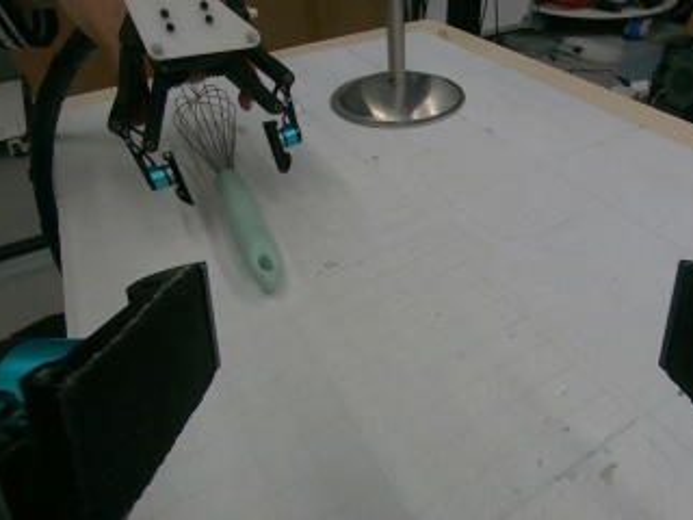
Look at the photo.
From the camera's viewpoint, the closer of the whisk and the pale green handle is the pale green handle.
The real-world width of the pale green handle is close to 25 mm.
